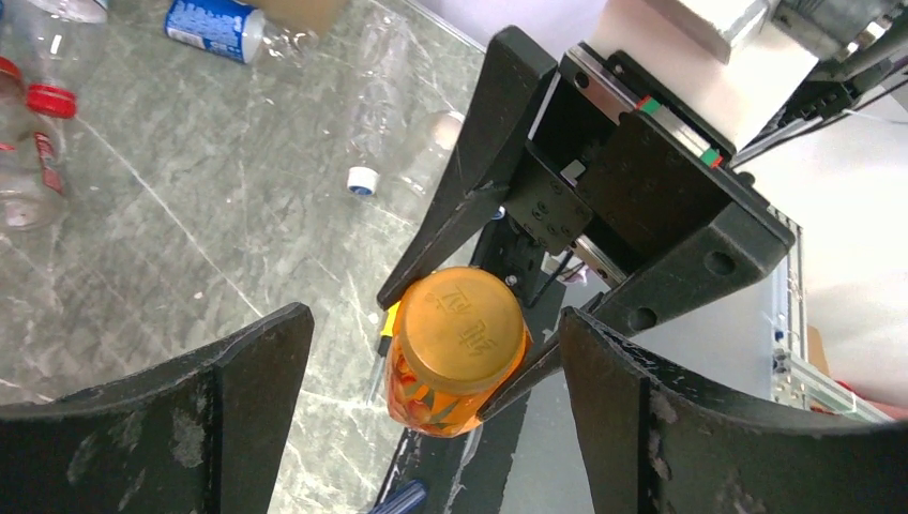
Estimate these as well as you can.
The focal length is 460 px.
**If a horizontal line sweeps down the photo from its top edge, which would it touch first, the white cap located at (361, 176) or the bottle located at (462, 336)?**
the white cap

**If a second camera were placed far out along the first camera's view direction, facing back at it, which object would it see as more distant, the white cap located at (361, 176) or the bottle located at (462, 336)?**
the bottle

